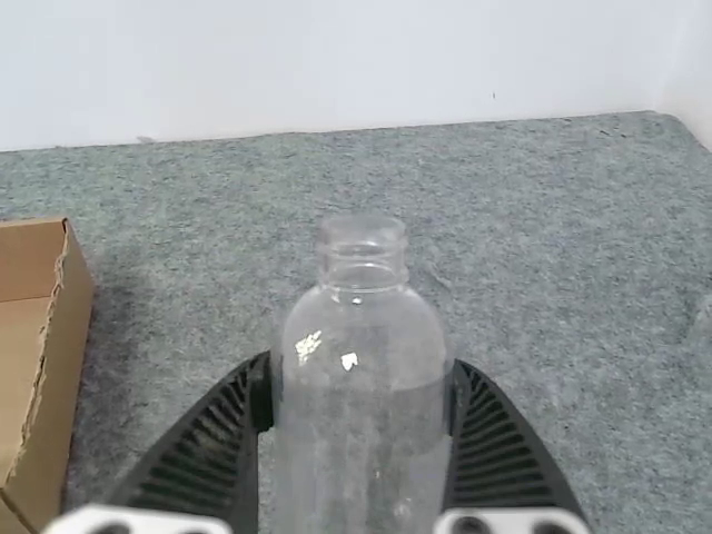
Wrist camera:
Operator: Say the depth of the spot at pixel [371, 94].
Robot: Approximately 16.6 inches.
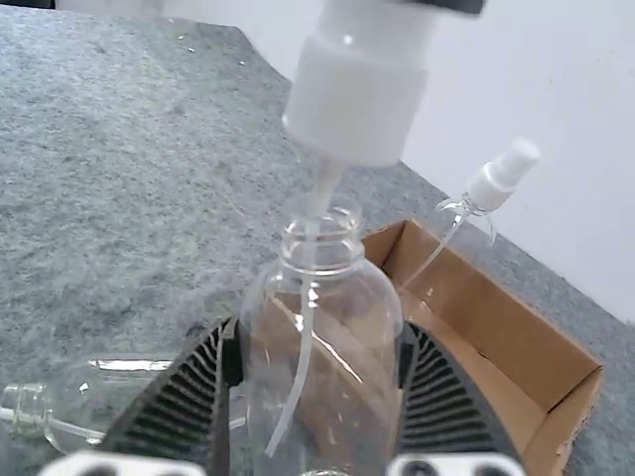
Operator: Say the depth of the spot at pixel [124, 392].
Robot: Approximately 8.4 inches.
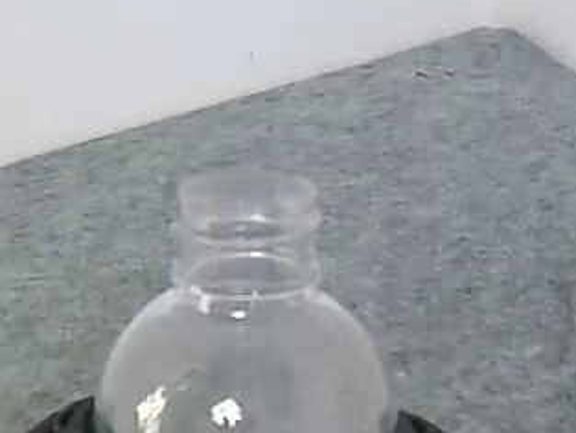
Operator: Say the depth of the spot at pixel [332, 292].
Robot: Approximately 14.3 inches.
